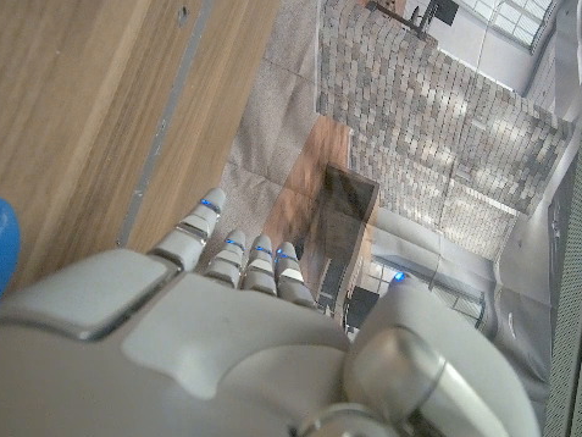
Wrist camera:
Of the surface at x=460, y=86 and the surface at x=179, y=40, which sits deeper in the scene? Tell me briefly.
The surface at x=460, y=86 is further away.
Is the separation between the surface at x=188, y=28 and the camera under 20 centimetres?
No
What is the depth value of the surface at x=489, y=167? Tell me briefly.
The camera is 62.0 centimetres from the surface at x=489, y=167.
Where along the depth axis is the surface at x=293, y=225, counting from the camera? Tell me briefly.
Somewhere near 54.9 centimetres.
Depth to the surface at x=527, y=320, please. Tell me briefly.
Roughly 58.1 centimetres from the viewpoint.
